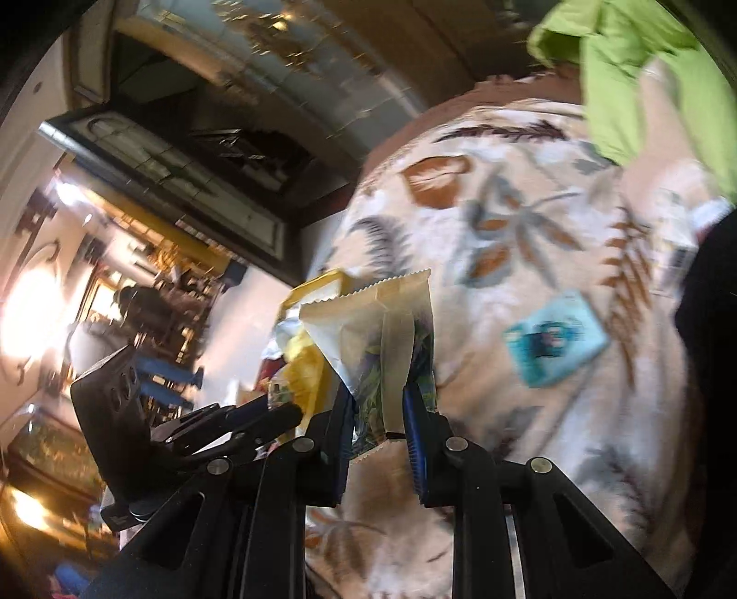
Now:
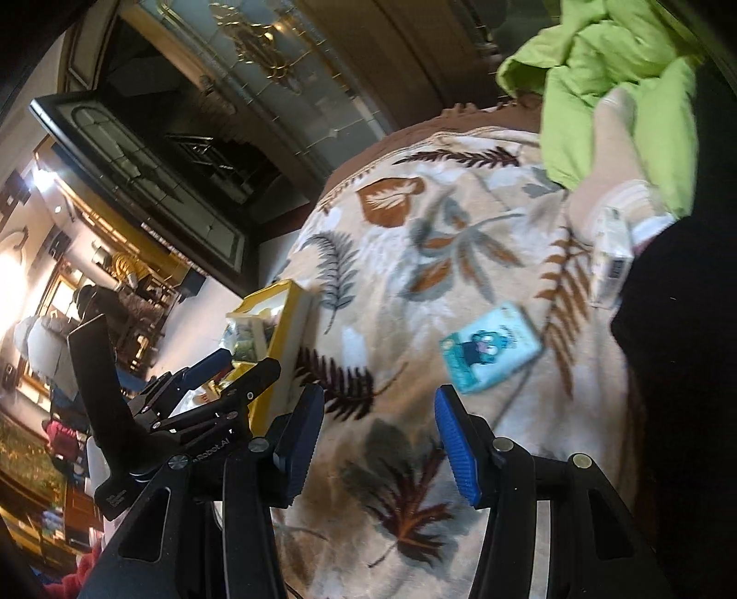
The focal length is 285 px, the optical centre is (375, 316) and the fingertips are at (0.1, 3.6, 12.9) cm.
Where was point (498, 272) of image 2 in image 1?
[558, 256]
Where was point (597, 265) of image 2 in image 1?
[659, 252]
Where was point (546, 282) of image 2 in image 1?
[609, 268]
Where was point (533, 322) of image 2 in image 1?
[598, 312]
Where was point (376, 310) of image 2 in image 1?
[435, 299]
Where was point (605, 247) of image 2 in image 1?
[668, 234]
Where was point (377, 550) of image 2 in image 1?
[438, 545]
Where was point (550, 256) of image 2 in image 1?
[611, 239]
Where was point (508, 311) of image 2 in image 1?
[573, 300]
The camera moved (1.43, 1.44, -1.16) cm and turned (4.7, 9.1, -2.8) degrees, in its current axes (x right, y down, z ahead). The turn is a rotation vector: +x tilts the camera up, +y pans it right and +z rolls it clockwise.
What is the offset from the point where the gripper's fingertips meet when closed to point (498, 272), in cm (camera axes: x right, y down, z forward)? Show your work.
In image 1: (558, 256)
Lens distortion: too large to triangulate
Depth ≈ 26.2 cm
Right of the camera ≈ 12.1 cm
Down from the camera ≈ -4.4 cm
From the fingertips = (right, down, depth) - fingertips = (12.1, -4.4, 26.2) - (0.1, 3.6, 12.9) = (12.0, -8.0, 13.3) cm
Between the fingers? no
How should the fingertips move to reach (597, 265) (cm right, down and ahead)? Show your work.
In image 1: (659, 252)
Lens distortion: too large to triangulate
Depth ≈ 17.0 cm
Right of the camera ≈ 17.3 cm
Down from the camera ≈ -3.9 cm
From the fingertips = (right, down, depth) - fingertips = (17.3, -3.9, 17.0) - (0.1, 3.6, 12.9) = (17.2, -7.5, 4.1) cm
Between the fingers? no
